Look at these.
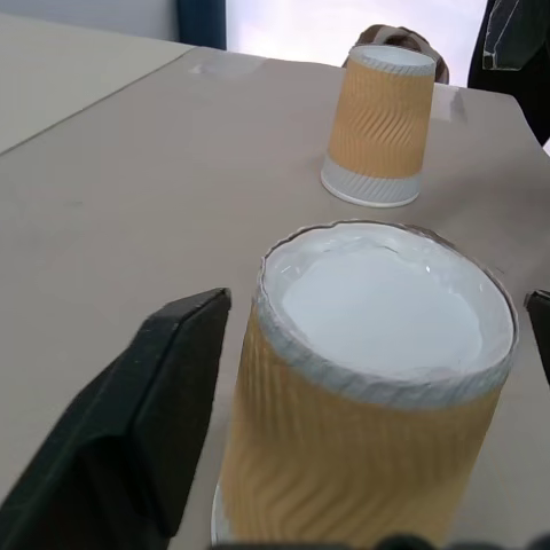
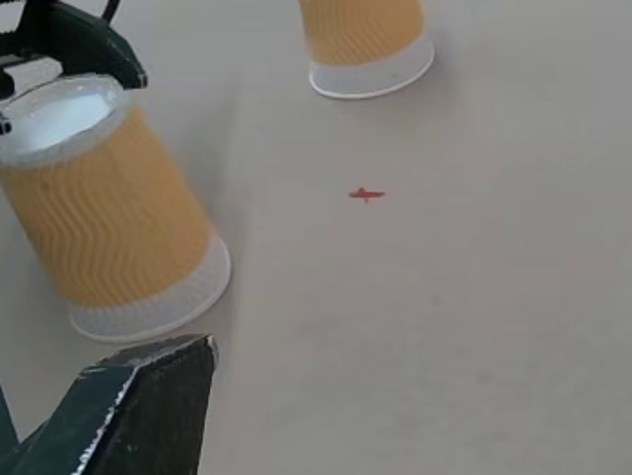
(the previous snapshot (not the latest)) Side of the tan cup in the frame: right.
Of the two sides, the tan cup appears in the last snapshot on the left.
